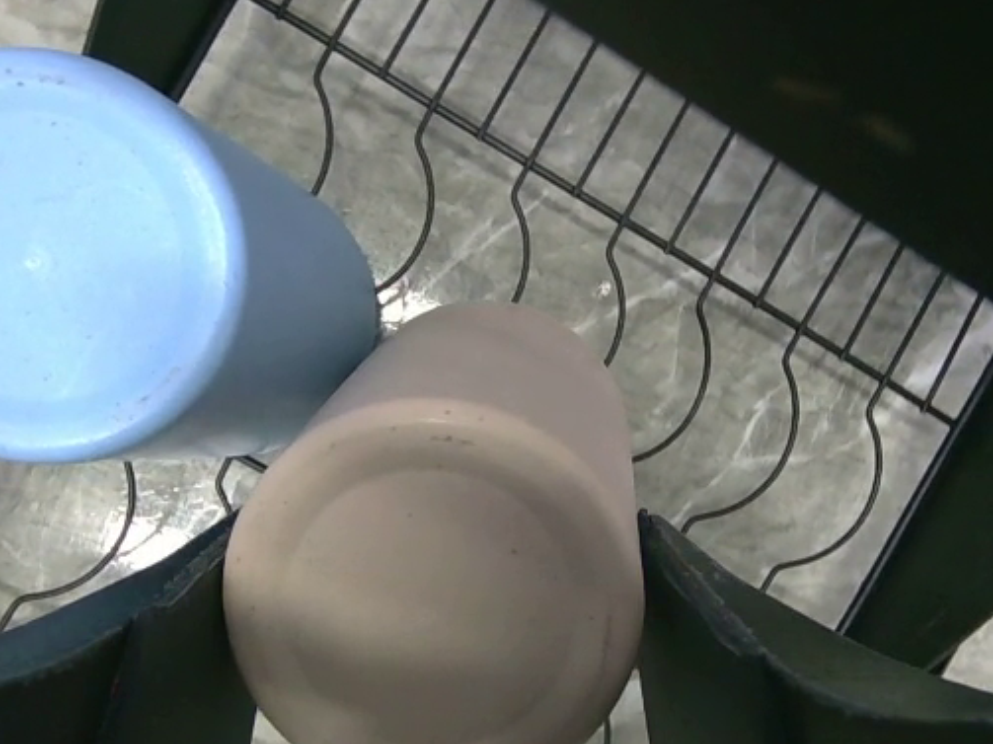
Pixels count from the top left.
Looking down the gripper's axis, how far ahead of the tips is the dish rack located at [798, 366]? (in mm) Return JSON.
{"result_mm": 118}
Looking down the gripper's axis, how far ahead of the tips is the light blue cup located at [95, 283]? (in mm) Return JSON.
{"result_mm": 6}
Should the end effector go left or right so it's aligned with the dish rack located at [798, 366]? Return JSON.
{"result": "right"}
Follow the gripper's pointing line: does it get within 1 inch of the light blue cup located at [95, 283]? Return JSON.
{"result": false}
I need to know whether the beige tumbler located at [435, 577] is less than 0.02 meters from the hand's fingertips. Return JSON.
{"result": false}
